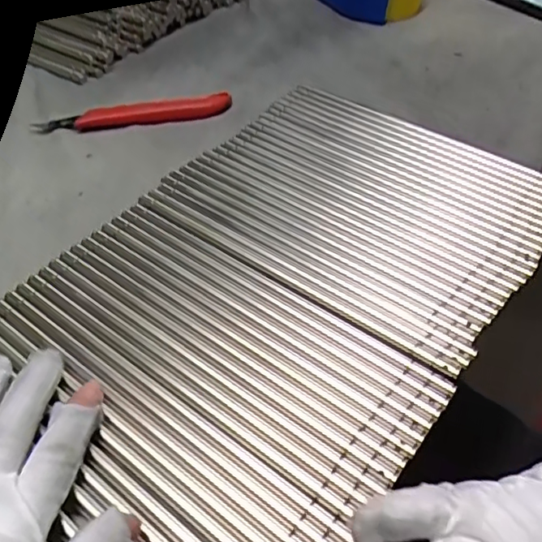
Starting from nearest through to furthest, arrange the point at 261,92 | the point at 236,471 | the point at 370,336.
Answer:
the point at 236,471 → the point at 370,336 → the point at 261,92

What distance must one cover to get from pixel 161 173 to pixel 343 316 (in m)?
0.174

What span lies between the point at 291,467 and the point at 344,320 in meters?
0.089

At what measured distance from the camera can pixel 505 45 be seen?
47.1 centimetres

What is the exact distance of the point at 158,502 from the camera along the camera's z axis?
246 millimetres

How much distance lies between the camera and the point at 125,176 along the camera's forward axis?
402 mm

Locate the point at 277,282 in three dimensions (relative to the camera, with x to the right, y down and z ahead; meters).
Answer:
(0.004, 0.007, 0.333)

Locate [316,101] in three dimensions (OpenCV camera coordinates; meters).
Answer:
(0.037, -0.135, 0.457)

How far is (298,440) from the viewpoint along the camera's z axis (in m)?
0.265

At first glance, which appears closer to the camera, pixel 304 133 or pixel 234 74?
pixel 304 133

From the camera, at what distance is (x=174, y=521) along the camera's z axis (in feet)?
0.792

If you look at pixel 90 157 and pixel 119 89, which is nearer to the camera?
pixel 90 157

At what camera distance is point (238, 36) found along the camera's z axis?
0.541m

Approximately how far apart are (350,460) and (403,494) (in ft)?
0.120

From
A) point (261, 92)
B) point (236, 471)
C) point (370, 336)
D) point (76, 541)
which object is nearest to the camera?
point (76, 541)

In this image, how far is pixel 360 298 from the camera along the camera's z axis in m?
0.322

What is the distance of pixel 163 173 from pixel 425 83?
24.4 centimetres

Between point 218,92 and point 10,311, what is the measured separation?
0.841 feet

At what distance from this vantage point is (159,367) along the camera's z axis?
0.293 metres

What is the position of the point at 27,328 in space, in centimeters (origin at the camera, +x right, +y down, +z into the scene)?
(-13.3, 3.1, 31.1)

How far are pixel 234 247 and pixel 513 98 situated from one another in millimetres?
278

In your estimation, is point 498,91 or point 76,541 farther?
point 498,91

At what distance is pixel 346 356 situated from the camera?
29.5cm
